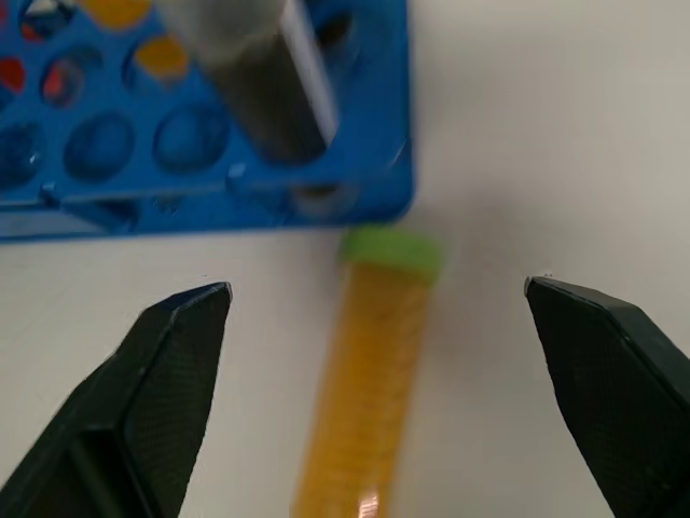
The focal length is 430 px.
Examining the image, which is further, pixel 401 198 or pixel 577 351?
pixel 401 198

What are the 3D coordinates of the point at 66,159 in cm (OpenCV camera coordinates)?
(-9.9, -3.6, 15.3)

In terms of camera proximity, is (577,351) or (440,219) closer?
(577,351)

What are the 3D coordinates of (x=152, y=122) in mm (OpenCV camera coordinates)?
(-65, -47, 149)

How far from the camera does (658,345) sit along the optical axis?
65 millimetres

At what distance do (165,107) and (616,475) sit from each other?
0.525ft

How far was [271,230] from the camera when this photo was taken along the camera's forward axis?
180 mm

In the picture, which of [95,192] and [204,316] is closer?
[204,316]

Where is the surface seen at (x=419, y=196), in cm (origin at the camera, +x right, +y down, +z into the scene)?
(3.1, -2.4, 16.7)

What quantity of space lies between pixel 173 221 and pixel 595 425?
0.164 meters

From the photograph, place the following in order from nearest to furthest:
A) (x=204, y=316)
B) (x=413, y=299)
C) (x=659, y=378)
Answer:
(x=659, y=378) → (x=204, y=316) → (x=413, y=299)

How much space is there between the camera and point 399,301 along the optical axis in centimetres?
13.5

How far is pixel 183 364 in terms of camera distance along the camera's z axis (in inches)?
2.86

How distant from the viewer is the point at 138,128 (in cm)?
15.0

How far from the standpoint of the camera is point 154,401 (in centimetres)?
6.3

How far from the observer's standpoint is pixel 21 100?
0.164m

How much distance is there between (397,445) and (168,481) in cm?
8.3

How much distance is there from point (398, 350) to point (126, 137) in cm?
12.0

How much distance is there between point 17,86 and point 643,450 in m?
0.222

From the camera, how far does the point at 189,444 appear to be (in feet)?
0.241

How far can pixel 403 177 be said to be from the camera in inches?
6.30

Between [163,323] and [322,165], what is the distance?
73mm

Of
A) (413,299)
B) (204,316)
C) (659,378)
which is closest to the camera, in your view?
(659,378)
